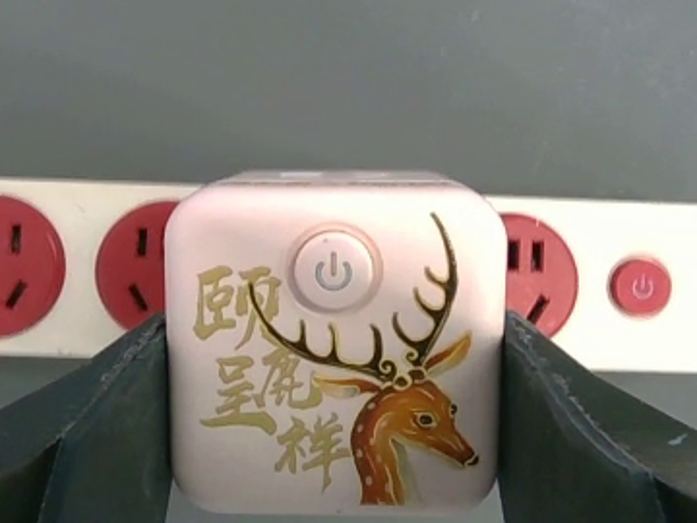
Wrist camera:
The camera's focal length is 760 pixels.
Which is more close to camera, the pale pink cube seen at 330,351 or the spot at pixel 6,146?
pale pink cube seen at 330,351

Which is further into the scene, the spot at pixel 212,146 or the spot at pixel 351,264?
spot at pixel 212,146

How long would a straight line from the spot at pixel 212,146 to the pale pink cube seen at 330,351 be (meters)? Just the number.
0.116

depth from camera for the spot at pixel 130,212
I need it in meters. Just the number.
0.195

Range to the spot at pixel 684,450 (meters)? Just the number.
0.083

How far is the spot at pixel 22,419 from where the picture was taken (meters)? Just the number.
0.092

